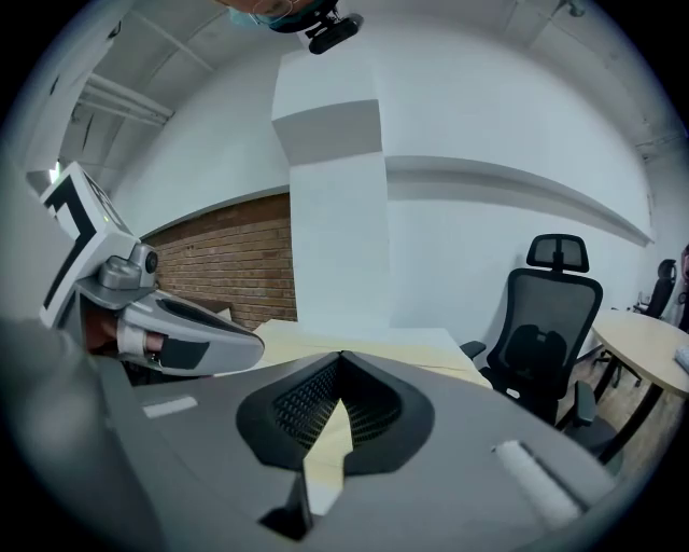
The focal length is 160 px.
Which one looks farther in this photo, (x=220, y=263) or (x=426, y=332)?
(x=220, y=263)

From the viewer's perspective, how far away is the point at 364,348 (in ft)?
1.624

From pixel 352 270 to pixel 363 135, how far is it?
53.8 centimetres

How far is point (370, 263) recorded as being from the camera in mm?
622

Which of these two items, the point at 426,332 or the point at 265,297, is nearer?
the point at 426,332

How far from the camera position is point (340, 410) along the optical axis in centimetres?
27.1

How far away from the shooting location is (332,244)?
642mm

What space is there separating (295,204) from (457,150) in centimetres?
75.4

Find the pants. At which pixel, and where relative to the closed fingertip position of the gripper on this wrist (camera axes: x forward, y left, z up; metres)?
(377,350), offset (0.371, -0.113, -0.199)

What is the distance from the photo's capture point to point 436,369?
0.354 metres

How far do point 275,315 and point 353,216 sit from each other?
779mm

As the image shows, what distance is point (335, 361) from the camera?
98 millimetres

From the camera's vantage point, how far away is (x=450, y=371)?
0.333 metres

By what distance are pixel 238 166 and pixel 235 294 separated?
2.746ft

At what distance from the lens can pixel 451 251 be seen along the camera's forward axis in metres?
0.717

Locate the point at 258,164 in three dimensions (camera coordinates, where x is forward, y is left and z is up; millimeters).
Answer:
(728, 463, 583)

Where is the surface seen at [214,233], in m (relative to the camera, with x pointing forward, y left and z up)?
(0.990, 0.950, 0.280)

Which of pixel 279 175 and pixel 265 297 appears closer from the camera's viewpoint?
pixel 279 175
